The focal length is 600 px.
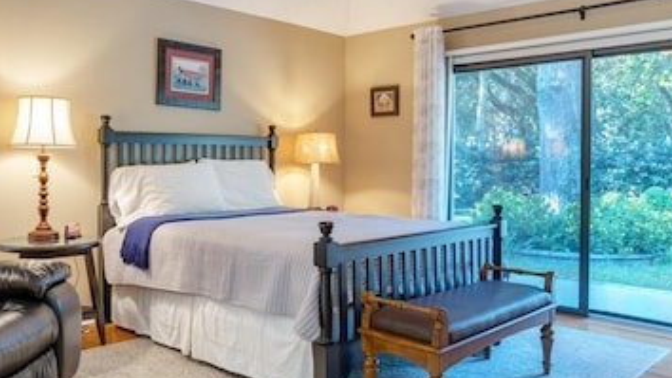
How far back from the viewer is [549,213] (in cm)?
498

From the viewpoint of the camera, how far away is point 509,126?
522 centimetres

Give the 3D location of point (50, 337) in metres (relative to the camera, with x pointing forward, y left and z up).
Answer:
(2.70, 1.32, -0.68)

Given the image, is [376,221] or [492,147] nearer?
[376,221]

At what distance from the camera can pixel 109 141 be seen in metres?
4.20

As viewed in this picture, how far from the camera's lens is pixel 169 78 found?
4604mm

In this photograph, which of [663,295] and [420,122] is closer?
[663,295]

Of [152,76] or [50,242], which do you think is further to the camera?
[152,76]

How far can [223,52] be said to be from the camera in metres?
4.99

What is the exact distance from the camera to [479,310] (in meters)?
2.83

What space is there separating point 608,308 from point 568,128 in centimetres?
142

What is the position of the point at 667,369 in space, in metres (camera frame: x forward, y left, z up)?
(3.60, -1.90, -1.03)

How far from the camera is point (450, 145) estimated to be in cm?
552

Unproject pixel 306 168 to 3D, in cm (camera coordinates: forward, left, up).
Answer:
(580, 30, 21)

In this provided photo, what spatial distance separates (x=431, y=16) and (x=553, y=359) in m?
3.14

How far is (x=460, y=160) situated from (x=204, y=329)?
3.05 meters

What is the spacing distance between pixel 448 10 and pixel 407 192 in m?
1.69

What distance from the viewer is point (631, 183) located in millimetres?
4607

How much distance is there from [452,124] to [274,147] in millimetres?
1645

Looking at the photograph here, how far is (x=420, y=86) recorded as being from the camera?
5350 mm

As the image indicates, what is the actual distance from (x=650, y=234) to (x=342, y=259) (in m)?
2.90

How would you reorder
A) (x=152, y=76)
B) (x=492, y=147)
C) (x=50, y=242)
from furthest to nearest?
(x=492, y=147)
(x=152, y=76)
(x=50, y=242)

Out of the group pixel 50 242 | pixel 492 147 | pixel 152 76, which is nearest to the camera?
pixel 50 242
